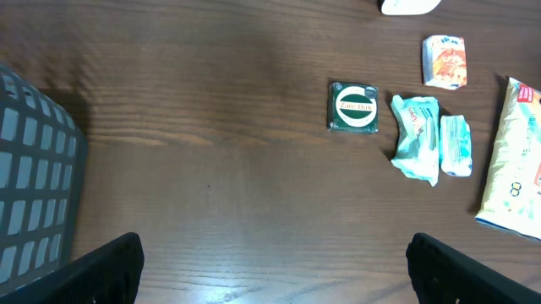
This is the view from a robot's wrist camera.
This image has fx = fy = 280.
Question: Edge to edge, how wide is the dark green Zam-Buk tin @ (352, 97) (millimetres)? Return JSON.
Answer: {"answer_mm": 64}

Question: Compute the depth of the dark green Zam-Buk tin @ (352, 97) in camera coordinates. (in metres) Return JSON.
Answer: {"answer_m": 0.364}

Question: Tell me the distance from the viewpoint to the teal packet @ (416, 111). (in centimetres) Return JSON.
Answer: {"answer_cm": 36.9}

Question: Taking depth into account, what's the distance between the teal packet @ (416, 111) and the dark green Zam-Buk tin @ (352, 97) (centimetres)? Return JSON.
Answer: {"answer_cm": 9.0}

